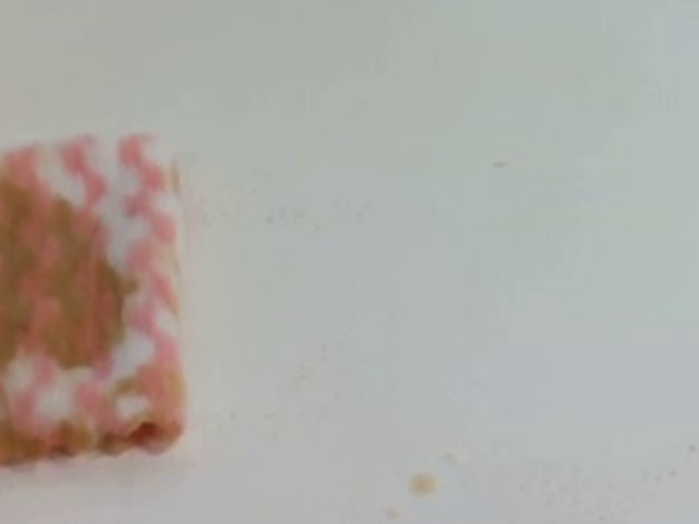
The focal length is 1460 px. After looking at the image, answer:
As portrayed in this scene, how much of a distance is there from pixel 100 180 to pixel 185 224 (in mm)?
27

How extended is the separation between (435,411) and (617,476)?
48mm

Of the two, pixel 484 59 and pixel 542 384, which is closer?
pixel 542 384

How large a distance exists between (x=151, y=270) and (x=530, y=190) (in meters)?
0.12

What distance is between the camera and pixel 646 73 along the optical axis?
0.49 metres

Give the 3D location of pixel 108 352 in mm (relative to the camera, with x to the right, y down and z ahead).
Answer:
(-60, 22, 373)

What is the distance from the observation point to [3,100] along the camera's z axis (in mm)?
470

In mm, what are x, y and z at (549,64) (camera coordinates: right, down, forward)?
(69, -68, 497)

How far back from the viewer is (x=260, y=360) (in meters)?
0.38

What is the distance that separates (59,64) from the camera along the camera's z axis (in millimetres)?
487

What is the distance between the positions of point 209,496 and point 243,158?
133 millimetres

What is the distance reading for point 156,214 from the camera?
418 mm

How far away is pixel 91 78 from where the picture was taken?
482mm

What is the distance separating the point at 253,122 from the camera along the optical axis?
0.47 meters

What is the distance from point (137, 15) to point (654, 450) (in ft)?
0.82

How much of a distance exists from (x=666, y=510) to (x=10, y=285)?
17.7cm

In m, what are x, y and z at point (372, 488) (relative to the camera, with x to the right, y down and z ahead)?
(0.006, 0.054, 0.351)

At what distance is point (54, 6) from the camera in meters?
0.52

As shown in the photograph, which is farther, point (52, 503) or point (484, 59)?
point (484, 59)

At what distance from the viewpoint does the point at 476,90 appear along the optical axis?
0.48m

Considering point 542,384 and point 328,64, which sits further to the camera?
point 328,64
